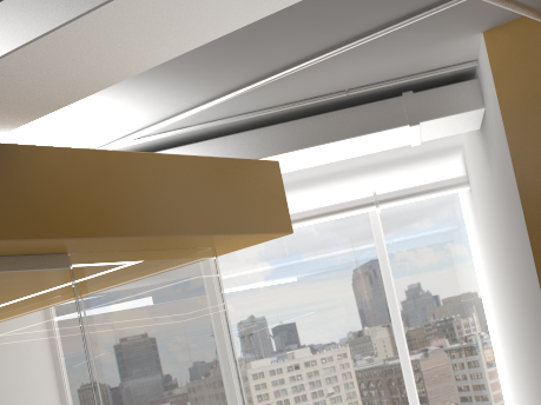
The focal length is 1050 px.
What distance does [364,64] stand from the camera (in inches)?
360

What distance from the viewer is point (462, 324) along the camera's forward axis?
16480 mm

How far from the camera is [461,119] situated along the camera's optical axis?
33.7ft

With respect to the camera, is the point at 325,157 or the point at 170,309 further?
the point at 325,157

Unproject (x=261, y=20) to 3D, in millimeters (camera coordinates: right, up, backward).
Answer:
(-63, 1283, -7536)

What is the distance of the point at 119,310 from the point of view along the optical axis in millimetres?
8501

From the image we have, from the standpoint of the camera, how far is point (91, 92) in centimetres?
683

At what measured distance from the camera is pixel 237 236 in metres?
9.19

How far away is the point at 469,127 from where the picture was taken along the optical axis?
35.3 feet

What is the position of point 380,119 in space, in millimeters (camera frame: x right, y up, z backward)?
(1056, 796, -10102)

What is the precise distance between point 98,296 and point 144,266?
0.61m

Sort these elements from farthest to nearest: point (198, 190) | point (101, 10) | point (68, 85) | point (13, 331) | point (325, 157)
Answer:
point (325, 157) → point (198, 190) → point (13, 331) → point (68, 85) → point (101, 10)

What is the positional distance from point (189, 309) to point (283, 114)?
2.31 metres

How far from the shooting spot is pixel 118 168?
8210 millimetres

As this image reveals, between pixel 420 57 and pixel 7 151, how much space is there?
3762mm

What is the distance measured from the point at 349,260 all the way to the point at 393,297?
0.93 metres

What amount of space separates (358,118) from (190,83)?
2.09 metres

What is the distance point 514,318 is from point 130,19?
7.16 m

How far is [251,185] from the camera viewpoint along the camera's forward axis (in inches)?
373

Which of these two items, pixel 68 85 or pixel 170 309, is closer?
pixel 68 85

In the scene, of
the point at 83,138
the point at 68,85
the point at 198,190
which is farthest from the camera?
the point at 83,138

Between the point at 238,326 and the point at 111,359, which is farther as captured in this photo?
the point at 238,326

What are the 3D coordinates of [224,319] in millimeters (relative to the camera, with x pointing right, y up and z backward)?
(-416, -1064, -9454)
